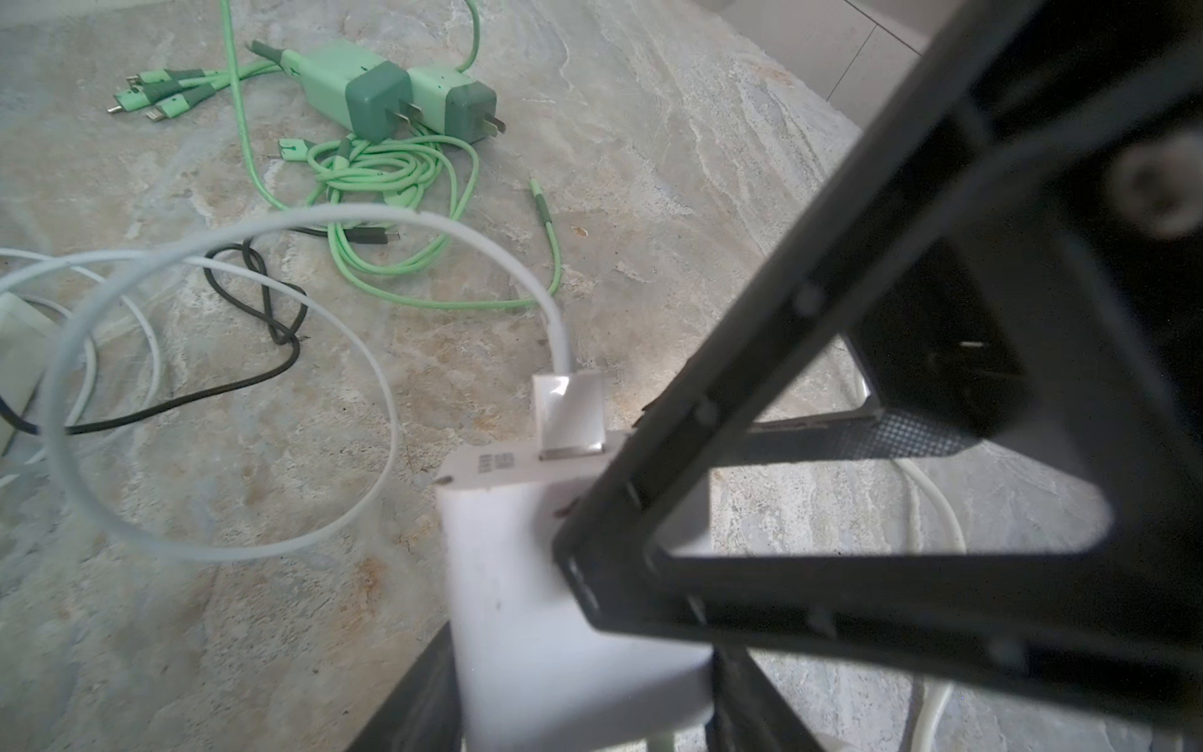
Lowering the maximum range of a depth filter until one of the white charger block located at (561, 687) or the plug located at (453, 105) is dropped, which goes first?
the plug
In a depth image where larger numbers mean farther from the camera, which would have the larger value, the white charger block located at (561, 687) or the plug?
the plug
Scanning the photo from top to bottom, which of the plug or the white charger block located at (561, 687) would you reach first?
the plug
